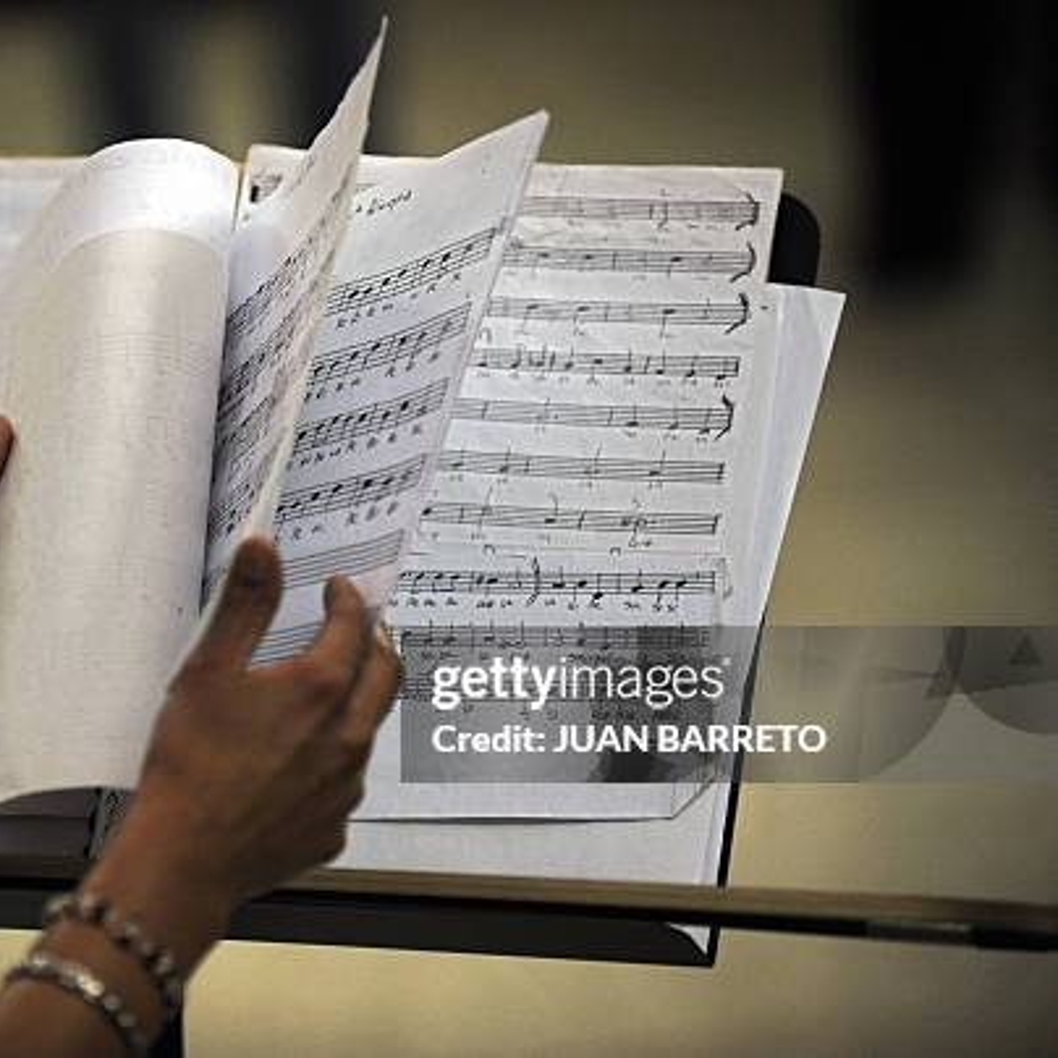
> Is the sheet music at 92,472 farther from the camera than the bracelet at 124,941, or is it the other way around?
The sheet music
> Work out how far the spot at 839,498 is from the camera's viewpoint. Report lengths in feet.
Approx. 6.2 ft
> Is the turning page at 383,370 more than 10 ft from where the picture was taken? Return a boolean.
False
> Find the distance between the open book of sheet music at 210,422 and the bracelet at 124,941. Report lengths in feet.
Approx. 0.9 ft
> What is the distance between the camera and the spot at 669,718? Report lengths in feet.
Approx. 4.6 ft
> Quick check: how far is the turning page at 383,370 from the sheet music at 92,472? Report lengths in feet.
Approx. 0.4 ft
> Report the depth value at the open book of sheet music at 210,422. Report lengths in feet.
Approx. 4.5 ft
